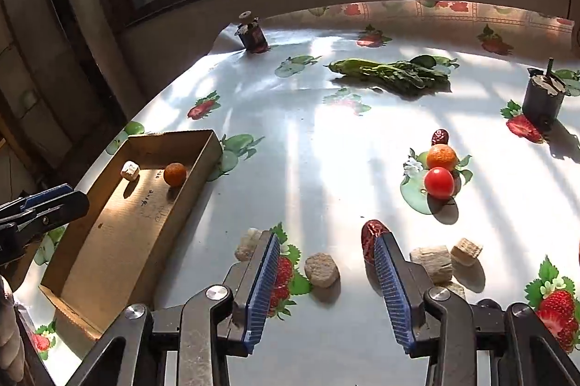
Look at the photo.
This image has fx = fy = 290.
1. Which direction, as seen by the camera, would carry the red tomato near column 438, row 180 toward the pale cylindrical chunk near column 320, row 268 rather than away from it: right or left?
left
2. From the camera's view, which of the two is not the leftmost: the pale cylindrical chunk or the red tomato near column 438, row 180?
the red tomato
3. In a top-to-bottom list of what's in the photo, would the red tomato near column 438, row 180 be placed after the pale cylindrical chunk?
no
